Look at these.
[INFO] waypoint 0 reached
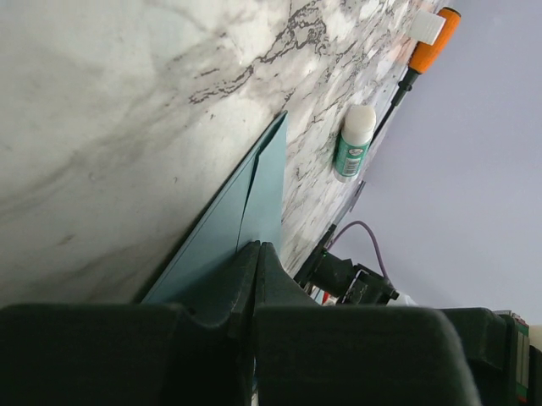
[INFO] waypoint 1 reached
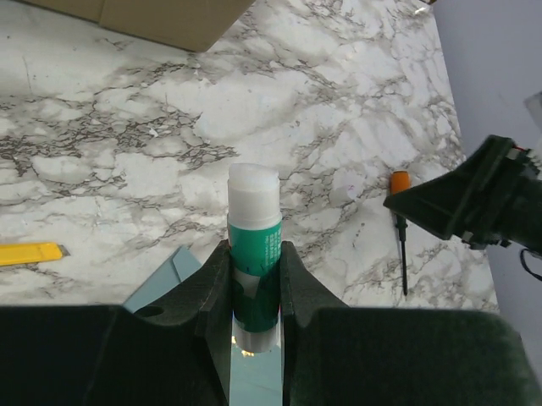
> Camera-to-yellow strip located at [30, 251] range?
23.6 centimeters
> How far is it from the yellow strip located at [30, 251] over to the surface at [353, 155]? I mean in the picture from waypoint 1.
39.3 centimeters
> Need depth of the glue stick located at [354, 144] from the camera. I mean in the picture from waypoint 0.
20.4 centimeters
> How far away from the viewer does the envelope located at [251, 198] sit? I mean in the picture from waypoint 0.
11.4 centimeters
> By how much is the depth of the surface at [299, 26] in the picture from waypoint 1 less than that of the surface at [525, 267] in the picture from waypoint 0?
27.4 centimeters
